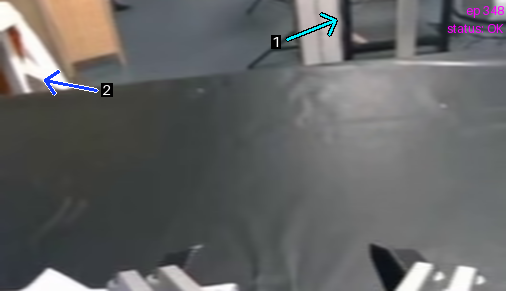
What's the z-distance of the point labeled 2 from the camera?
1.28 m

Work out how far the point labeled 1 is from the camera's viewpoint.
1.23 m

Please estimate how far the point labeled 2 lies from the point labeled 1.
0.83 m

